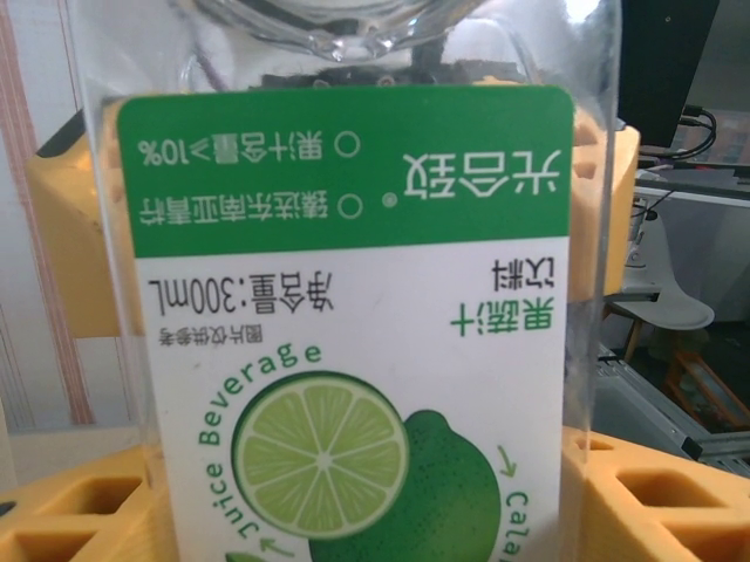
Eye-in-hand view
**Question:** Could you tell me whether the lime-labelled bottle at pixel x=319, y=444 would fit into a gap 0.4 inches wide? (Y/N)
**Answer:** N

